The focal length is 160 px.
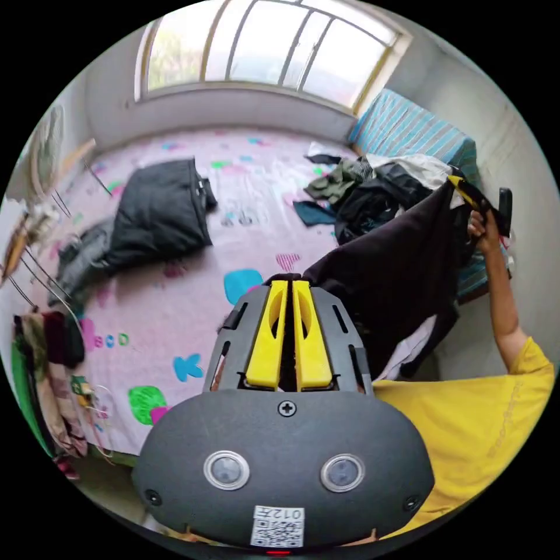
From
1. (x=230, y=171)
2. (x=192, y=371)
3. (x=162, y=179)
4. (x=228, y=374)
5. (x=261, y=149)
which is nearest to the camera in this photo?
(x=228, y=374)

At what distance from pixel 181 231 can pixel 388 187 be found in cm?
100.1

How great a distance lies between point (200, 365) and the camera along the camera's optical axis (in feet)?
1.45

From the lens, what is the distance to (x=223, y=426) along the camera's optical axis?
40mm

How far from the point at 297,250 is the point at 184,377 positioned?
0.66 m

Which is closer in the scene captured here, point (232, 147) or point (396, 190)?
point (396, 190)

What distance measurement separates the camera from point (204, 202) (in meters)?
0.62

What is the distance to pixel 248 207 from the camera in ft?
2.48

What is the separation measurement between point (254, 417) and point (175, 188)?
850mm

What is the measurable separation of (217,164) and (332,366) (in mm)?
1251

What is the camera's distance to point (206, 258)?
0.59 metres

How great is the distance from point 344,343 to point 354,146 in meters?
2.74

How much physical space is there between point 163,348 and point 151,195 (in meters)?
0.62

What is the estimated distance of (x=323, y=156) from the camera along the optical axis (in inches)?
49.11

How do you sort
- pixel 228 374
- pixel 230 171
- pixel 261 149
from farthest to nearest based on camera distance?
1. pixel 261 149
2. pixel 230 171
3. pixel 228 374

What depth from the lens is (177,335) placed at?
0.46m

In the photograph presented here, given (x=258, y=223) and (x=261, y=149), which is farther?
(x=261, y=149)

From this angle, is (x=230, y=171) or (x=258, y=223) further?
(x=230, y=171)

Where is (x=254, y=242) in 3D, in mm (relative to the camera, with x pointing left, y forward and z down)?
(117, 676, -177)

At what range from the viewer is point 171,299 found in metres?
0.49

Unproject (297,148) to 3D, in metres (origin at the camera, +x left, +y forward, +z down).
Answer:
(-0.152, 1.271, -1.328)

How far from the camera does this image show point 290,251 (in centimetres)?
70.5

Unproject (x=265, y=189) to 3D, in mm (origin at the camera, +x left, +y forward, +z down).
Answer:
(95, 849, -544)
